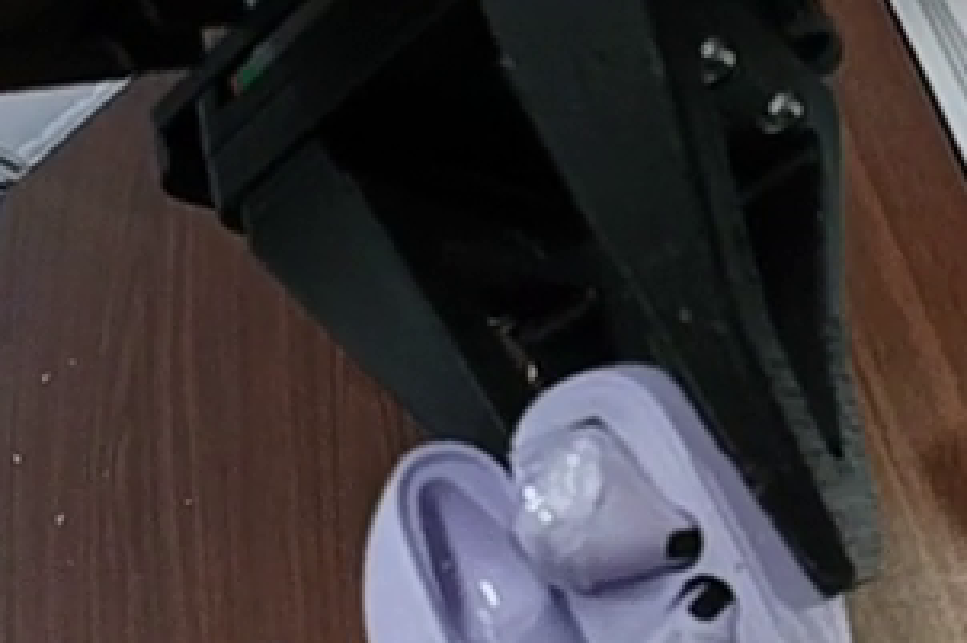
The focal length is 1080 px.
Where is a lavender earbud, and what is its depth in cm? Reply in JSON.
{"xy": [597, 526], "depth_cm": 10.1}
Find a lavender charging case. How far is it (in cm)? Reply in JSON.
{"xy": [462, 622], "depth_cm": 10.1}
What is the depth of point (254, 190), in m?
0.135
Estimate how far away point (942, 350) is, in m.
0.337
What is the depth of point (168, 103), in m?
0.150
